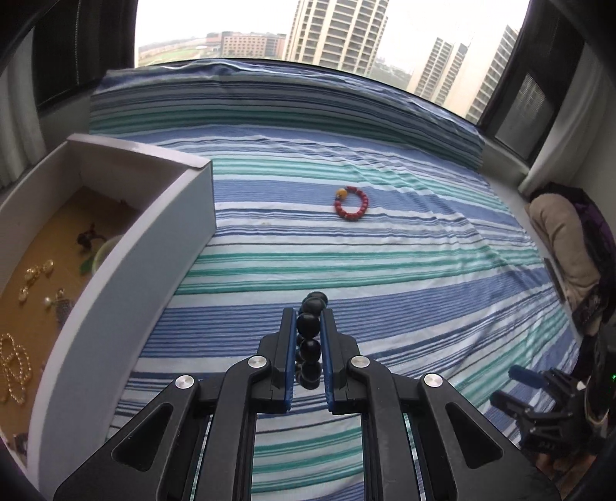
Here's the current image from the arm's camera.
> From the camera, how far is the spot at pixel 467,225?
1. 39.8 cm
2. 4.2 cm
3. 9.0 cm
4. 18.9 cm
1
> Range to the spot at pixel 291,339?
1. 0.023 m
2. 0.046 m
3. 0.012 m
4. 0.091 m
4
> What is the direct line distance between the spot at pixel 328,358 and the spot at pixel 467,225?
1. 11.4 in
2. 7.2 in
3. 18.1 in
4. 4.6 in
3
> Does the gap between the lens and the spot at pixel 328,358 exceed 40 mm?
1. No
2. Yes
2
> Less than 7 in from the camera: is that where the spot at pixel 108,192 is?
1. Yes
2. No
2
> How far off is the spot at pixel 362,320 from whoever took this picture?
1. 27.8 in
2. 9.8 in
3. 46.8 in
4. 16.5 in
2
